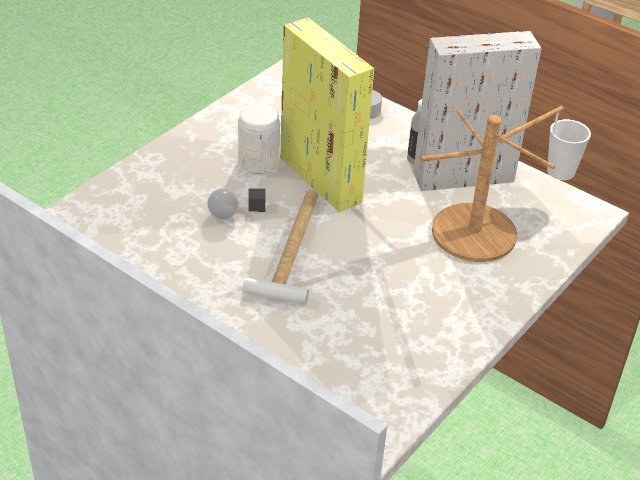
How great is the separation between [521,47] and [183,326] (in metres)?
0.784

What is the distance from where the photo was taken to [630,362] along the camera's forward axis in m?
3.062

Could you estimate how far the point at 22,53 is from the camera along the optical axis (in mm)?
4082

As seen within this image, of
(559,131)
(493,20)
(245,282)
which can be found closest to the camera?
(245,282)

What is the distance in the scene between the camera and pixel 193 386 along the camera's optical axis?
1773 mm

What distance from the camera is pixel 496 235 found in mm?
2035

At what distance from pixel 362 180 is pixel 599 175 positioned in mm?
671

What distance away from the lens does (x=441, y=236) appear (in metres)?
2.026

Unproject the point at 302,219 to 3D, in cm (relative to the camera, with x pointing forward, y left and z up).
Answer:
(202.7, 3.2, 3.7)

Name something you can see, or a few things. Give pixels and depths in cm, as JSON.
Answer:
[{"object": "jar", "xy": [258, 138], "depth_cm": 209.9}, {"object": "cup", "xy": [567, 148], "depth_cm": 197.1}]

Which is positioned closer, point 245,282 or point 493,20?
point 245,282

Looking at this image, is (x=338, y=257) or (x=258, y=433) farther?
(x=338, y=257)

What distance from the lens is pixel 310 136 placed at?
6.792ft

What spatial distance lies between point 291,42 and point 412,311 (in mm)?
529

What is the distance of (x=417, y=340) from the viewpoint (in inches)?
72.77

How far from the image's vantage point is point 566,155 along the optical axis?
6.508ft

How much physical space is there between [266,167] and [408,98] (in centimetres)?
68.0

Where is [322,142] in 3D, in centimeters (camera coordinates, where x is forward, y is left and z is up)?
(204.1, -0.5, 17.8)
